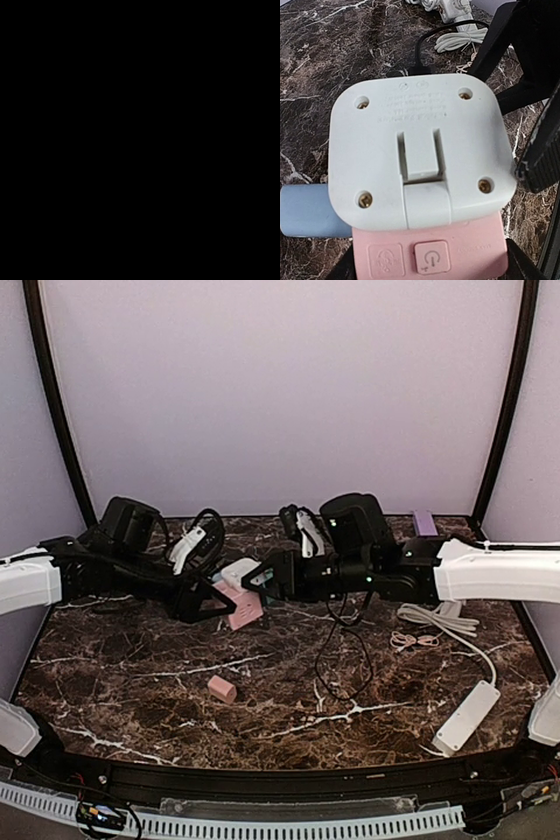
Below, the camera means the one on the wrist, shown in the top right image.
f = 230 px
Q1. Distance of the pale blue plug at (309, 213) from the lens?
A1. 8.6 cm

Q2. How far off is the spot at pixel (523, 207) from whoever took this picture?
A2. 31.8 cm

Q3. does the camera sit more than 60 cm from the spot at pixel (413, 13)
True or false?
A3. False

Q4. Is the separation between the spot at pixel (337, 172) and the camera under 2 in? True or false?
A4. False

